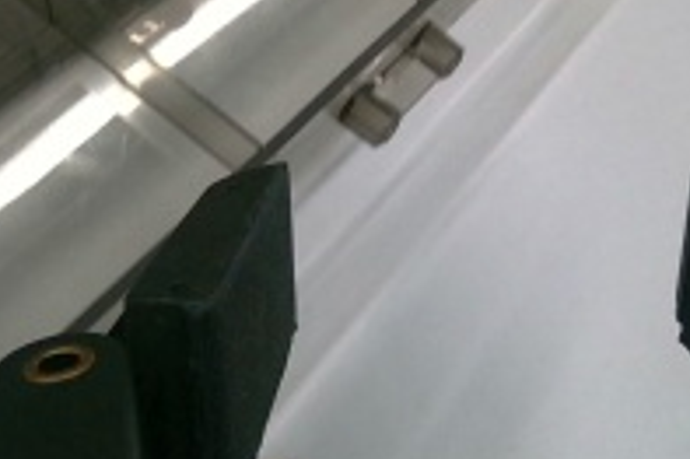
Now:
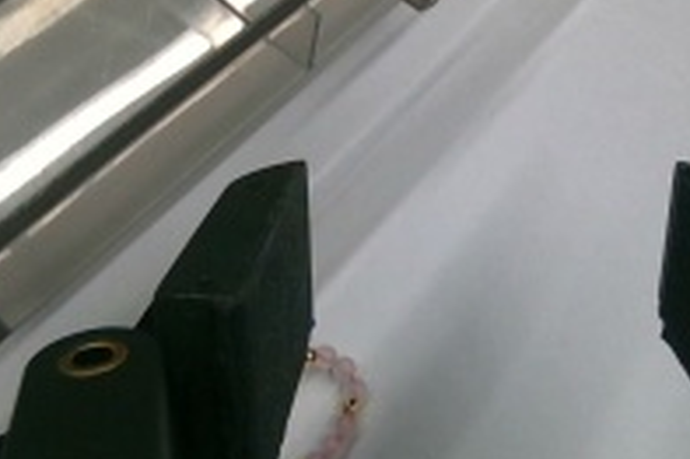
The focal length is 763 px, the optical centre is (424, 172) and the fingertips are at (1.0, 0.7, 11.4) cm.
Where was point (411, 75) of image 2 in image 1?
[369, 187]
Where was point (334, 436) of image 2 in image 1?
out of view
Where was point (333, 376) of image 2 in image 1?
out of view
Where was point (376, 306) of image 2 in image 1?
[338, 417]
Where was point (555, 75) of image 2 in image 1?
[505, 182]
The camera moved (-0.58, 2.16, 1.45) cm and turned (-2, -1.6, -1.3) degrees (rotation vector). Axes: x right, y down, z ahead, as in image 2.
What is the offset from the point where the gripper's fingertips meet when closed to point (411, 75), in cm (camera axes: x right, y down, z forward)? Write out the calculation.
In image 1: (369, 187)
Lens distortion: small
With the camera's turn undone = (369, 187) rotated by (2, 1.6, 1.3) degrees = (390, 159)
Disparity in y = 159 - 75 = 84 px
Pixels from centre = 159 - 172 = -13 px
Depth = (focal length * move down - pixels from centre * move ahead) / disparity = (763 * 2.16 - (-13) * 1.45) / 84 = (1648.08 - (-18.85)) / 84 = 1666.93 / 84 = 19.8 cm
Right of the camera = (x - centre x) * depth / focal length = (411 - 424) * 19.8 / 763 = -0.3 cm
Down from the camera = (y - centre y) * depth / focal length = (75 - 172) * 19.8 / 763 = -2.5 cm
Offset = (right, down, depth) - fingertips = (-0.3, -2.5, 19.8) - (1.0, 0.7, 11.4) = (-1.3, -3.2, 8.4) cm
Between the fingers? no
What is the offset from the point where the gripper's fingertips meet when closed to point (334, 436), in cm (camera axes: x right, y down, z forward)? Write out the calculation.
In image 1: out of view, so can't triangulate
Depth ≈ 14.9 cm
Right of the camera = (x - centre x) * depth / focal length = (334 - 424) * 14.9 / 763 = -1.8 cm
Down from the camera = (y - centre y) * depth / focal length = (436 - 172) * 14.9 / 763 = 5.2 cm
Offset = (right, down, depth) - fingertips = (-1.8, 5.2, 14.9) - (1.0, 0.7, 11.4) = (-2.8, 4.5, 3.5) cm
Between the fingers? no
